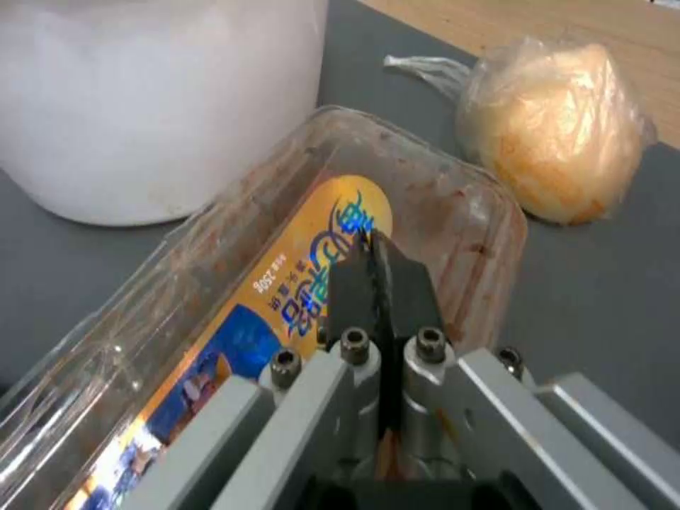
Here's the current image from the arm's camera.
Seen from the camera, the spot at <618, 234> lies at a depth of 18 cm.
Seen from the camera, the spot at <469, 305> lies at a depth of 15 cm.
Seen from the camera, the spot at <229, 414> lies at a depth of 7 cm.
